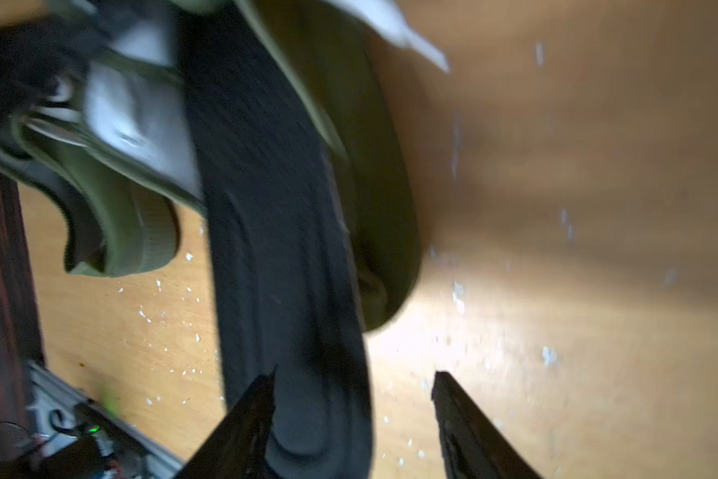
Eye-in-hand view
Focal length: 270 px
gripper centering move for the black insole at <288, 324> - left: 23 millimeters, up: 9 millimeters
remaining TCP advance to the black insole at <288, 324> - 19 millimeters
